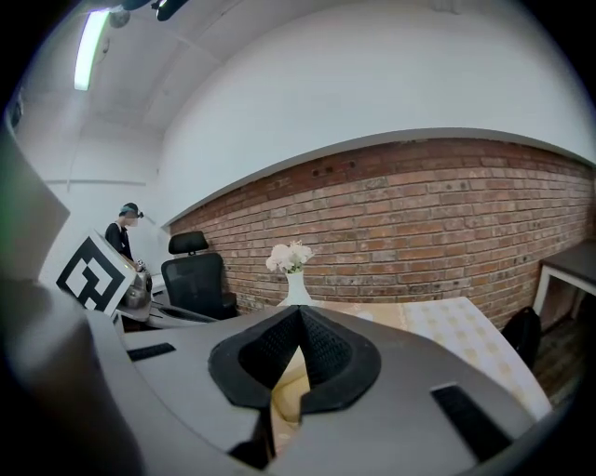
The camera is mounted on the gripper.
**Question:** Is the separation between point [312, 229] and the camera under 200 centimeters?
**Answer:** Yes

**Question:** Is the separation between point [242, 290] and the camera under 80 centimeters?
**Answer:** No

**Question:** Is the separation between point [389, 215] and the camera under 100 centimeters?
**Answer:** Yes

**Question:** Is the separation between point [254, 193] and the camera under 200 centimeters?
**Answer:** Yes

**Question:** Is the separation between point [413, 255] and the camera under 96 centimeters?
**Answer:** Yes

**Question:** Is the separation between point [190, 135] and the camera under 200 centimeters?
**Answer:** Yes

